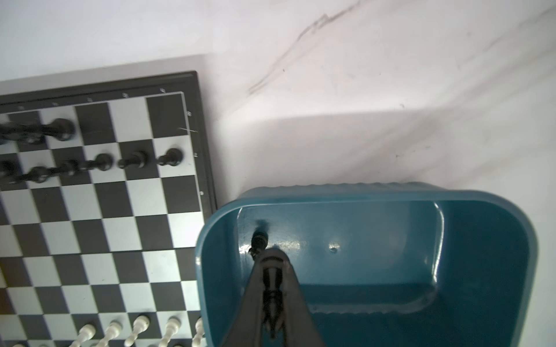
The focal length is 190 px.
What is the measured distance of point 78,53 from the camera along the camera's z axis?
192 millimetres

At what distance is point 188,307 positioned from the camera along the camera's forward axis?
215 millimetres

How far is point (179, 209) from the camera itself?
0.637ft

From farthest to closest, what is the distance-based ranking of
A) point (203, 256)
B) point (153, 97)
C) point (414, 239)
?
point (414, 239)
point (153, 97)
point (203, 256)

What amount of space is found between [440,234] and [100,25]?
38.9 centimetres

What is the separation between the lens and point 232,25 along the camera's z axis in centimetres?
17.8

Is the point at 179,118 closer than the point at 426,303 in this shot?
Yes

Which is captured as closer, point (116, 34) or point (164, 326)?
point (116, 34)

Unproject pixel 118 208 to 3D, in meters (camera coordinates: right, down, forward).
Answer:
(-0.154, 0.042, 0.198)

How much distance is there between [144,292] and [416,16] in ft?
1.21

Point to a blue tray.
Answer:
(481, 207)

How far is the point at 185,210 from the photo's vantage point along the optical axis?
19.4 cm

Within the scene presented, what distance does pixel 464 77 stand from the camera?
17.4cm

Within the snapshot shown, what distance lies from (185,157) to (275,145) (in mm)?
87

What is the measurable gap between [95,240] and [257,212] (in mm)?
175

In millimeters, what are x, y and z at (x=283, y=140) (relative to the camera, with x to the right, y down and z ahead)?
(13, -22, 195)

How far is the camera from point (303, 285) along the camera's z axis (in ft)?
0.73

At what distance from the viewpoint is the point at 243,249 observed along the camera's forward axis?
21.6 cm
